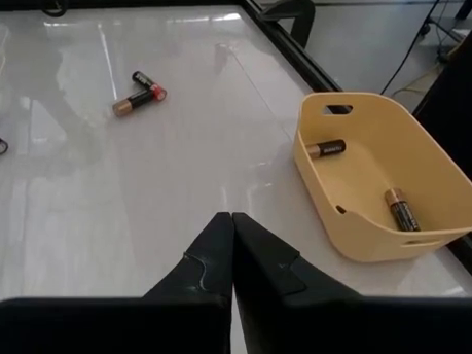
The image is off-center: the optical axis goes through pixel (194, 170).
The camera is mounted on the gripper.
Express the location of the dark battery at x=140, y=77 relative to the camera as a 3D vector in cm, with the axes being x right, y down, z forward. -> -6.7, -10.7, 38.8
